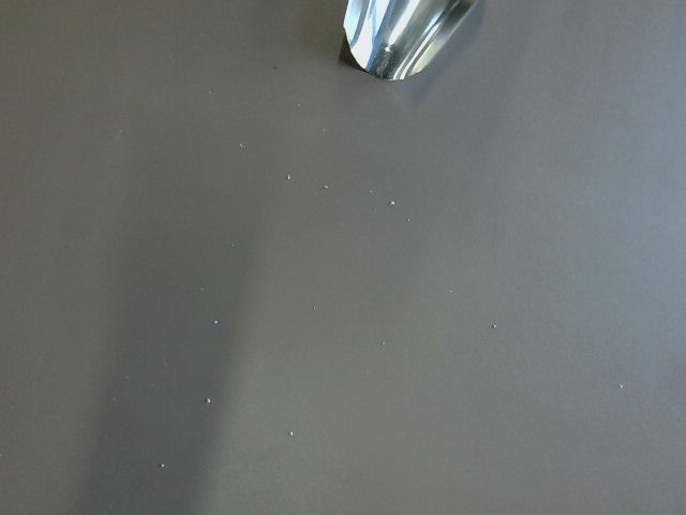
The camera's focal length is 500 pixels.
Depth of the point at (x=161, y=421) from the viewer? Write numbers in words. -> Thirty-seven centimetres
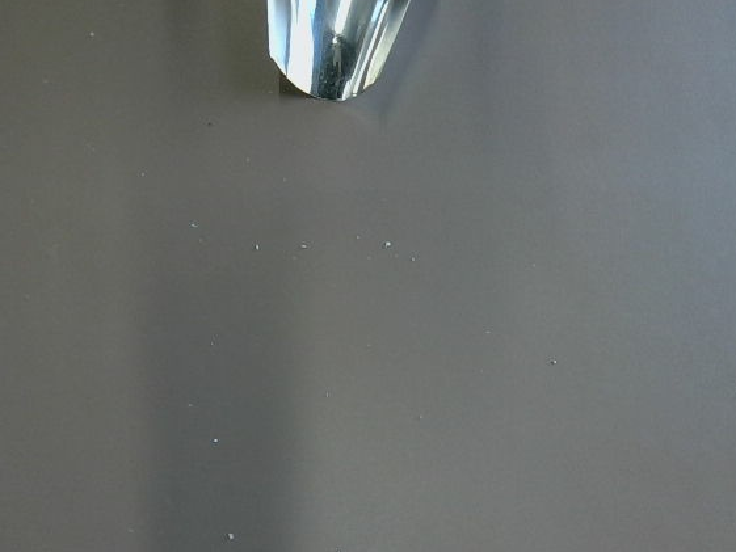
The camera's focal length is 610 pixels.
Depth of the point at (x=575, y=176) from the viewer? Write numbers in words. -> Thirty-seven centimetres
